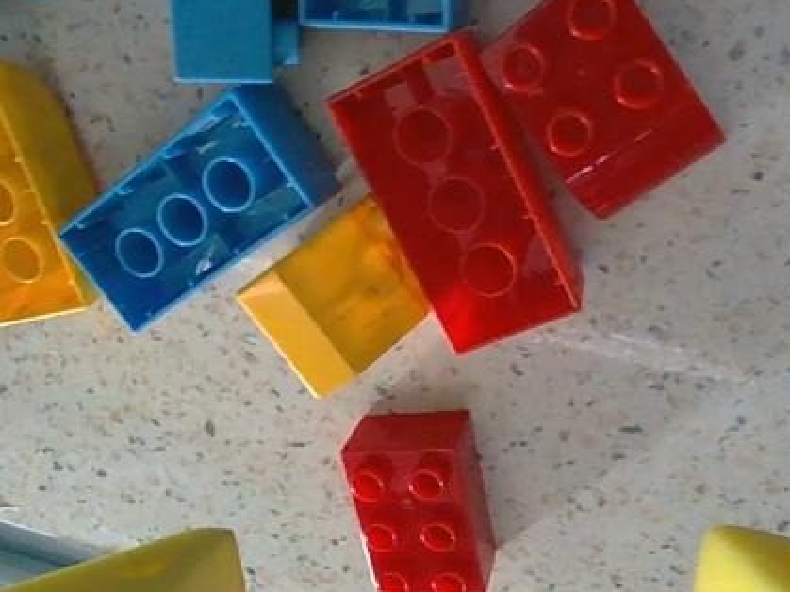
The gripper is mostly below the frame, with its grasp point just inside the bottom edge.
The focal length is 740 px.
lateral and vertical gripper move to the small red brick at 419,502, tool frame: Left 0.4 in, then down 2.5 in.
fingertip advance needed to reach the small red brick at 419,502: 3.2 in.
